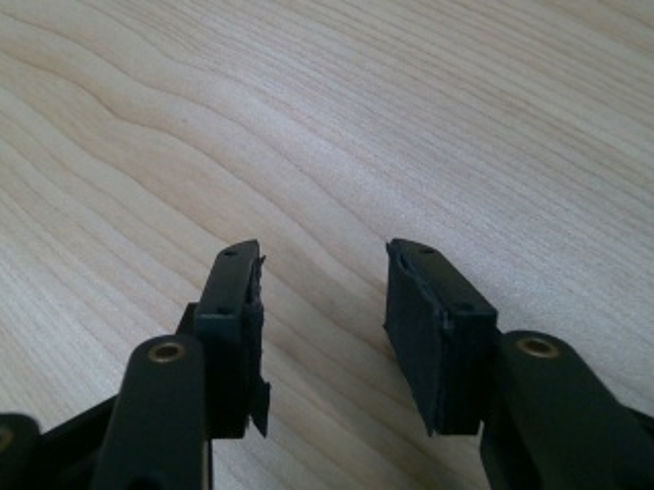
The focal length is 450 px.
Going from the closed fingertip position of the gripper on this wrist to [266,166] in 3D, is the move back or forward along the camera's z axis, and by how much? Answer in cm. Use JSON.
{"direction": "forward", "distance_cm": 2.0}

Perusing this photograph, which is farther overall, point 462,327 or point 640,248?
point 640,248

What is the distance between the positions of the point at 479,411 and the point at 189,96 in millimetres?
124

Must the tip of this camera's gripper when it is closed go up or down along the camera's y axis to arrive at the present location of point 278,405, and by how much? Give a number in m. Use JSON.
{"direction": "down", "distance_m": 0.034}

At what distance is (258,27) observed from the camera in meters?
0.149

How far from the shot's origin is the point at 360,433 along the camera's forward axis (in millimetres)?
110

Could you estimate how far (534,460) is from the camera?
54 mm

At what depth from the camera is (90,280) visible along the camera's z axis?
0.411ft

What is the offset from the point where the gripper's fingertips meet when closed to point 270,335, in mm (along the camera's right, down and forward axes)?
(-14, 18, 5)

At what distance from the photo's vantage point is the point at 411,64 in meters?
0.140

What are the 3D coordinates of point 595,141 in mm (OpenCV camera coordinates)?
(74, -29, 129)

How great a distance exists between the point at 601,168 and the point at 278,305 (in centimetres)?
9.5

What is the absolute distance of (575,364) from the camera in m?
0.067

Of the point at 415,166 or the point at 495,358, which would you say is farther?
the point at 415,166

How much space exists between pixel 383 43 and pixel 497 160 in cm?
5.2

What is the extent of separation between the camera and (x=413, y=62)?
5.53 inches

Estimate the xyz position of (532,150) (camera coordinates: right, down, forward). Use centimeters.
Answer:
(5.7, -2.7, 12.9)

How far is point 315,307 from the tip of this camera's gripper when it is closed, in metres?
0.012

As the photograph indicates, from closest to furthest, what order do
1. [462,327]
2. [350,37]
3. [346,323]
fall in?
[462,327] < [346,323] < [350,37]

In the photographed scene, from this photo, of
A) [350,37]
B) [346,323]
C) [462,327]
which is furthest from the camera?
[350,37]

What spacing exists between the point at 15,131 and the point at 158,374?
13.2cm

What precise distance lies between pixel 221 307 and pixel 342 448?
0.193 feet

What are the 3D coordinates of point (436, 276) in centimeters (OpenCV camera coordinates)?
(1.9, 0.6, 8.0)

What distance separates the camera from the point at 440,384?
0.073 m

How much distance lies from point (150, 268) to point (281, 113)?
62 mm

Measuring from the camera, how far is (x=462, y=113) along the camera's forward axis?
13.4 cm
